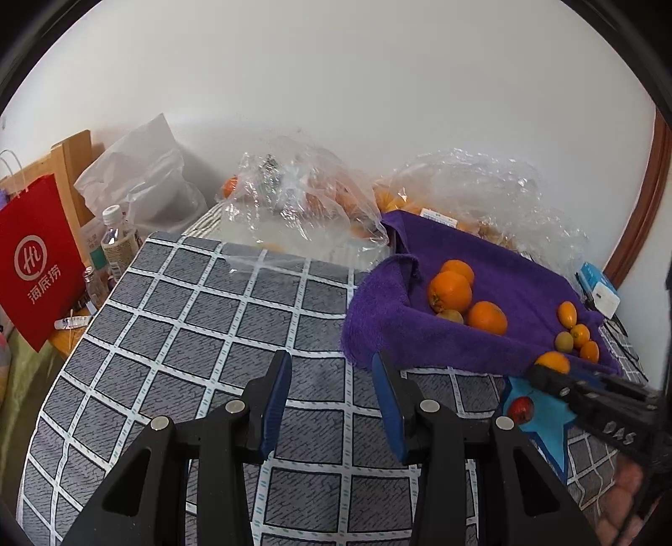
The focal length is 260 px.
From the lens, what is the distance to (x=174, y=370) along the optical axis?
0.141 m

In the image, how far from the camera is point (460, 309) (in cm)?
20.7

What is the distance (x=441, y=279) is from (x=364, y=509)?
187 mm

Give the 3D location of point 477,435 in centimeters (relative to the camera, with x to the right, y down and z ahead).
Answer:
(4.7, 4.7, 6.4)

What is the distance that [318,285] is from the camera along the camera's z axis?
0.228 m

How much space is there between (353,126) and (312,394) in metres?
0.412

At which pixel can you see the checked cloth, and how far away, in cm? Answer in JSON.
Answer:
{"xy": [202, 319], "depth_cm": 17.7}

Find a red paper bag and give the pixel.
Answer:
(36, 269)

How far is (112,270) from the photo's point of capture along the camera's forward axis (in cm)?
27.2

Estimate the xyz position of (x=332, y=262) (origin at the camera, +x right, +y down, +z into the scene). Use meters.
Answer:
(-0.001, -0.028, 0.256)

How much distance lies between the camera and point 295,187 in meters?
0.286

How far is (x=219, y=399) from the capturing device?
13.6 cm

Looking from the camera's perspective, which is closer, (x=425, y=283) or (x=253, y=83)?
(x=425, y=283)

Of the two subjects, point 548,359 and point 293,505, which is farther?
point 548,359

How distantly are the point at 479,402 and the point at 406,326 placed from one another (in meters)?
0.090

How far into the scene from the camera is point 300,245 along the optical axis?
258 mm

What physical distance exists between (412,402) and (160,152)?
44.5cm

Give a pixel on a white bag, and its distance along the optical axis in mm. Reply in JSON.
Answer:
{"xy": [143, 177], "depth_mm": 292}

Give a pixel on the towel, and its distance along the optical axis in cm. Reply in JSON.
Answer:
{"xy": [504, 269], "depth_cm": 32.2}

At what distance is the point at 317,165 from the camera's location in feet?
1.004

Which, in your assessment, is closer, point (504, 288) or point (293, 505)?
point (293, 505)
